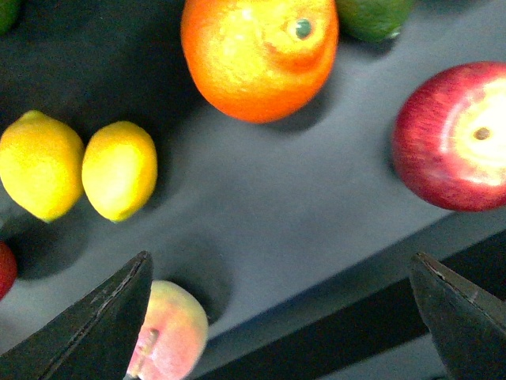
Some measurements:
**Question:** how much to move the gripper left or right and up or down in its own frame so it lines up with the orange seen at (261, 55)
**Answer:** Left: 0.4 cm / up: 5.1 cm

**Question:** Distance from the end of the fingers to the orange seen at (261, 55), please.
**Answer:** Around 10.7 cm

